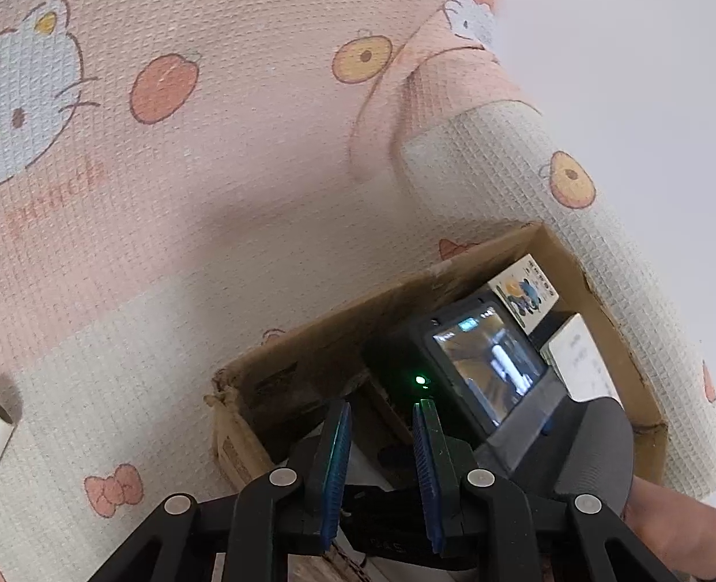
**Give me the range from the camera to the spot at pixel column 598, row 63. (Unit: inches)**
11.2 in

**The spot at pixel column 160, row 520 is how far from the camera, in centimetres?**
6.0 cm

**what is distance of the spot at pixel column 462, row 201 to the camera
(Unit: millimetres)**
342 mm

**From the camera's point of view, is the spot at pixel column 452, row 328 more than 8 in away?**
nope

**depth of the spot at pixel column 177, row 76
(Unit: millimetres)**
238 mm

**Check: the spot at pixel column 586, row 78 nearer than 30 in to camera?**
yep

